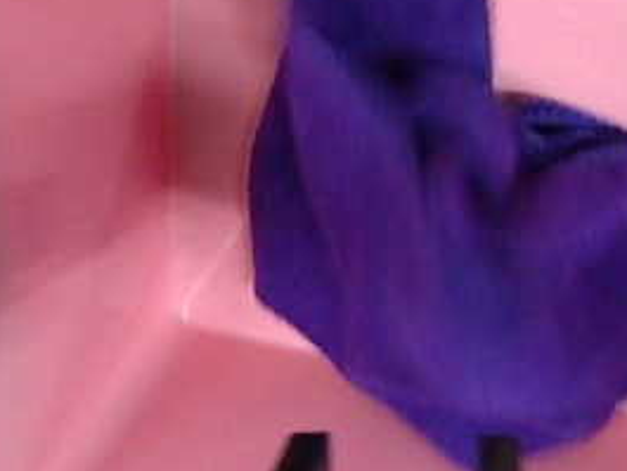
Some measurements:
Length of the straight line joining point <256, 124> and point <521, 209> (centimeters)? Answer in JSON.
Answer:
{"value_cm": 9.4}
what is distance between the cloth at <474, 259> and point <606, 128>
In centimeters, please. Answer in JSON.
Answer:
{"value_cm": 6.8}
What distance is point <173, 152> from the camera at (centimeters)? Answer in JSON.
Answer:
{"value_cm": 29.6}
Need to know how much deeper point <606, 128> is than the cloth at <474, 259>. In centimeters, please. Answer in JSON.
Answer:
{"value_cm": 3.7}
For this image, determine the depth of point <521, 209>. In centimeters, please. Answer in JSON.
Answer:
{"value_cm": 22.5}
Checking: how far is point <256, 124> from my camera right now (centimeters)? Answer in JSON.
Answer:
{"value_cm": 28.3}
